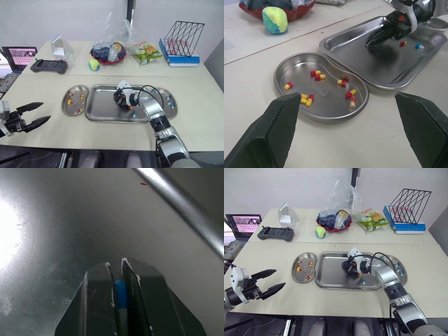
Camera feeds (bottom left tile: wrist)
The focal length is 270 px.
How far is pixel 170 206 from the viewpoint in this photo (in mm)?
121

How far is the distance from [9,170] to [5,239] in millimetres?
43

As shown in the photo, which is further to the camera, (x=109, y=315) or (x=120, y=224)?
(x=120, y=224)

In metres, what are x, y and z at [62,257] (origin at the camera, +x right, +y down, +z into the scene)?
(-0.020, 0.002, 0.109)

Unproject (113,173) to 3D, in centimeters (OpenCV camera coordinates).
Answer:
(0.0, -3.8, 13.1)

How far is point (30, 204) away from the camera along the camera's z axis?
4.84 inches

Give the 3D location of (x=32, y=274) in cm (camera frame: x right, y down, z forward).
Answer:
(-3.2, 0.9, 10.5)

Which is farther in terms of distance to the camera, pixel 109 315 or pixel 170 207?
pixel 170 207

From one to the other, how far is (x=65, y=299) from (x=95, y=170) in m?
0.068

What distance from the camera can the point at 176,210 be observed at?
0.394ft

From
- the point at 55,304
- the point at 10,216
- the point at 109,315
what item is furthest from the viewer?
the point at 10,216

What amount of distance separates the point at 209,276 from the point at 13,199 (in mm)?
94

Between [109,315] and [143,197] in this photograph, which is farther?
[143,197]

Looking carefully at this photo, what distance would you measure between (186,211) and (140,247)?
0.027m

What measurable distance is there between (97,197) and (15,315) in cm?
6.4

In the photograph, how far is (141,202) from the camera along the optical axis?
12.3 cm

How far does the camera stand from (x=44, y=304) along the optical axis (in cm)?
9.9

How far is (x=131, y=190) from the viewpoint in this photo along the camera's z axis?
0.414ft

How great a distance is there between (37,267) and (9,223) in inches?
1.08

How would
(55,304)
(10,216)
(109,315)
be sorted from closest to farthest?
(109,315) < (55,304) < (10,216)

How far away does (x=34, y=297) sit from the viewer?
0.100 meters

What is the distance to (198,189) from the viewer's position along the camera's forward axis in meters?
0.114

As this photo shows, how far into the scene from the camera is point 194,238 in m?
0.113
